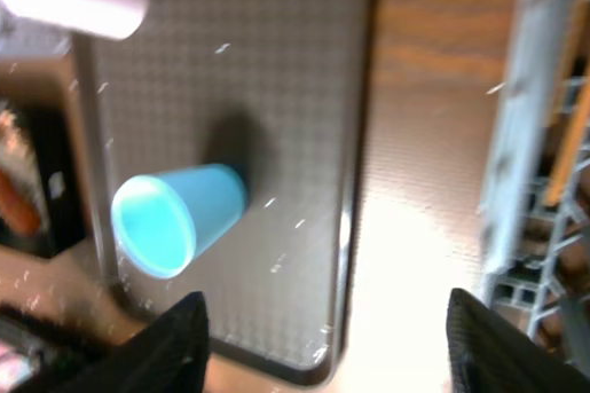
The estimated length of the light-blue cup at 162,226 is 10.6 cm.
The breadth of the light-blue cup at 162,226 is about 7.0 cm.
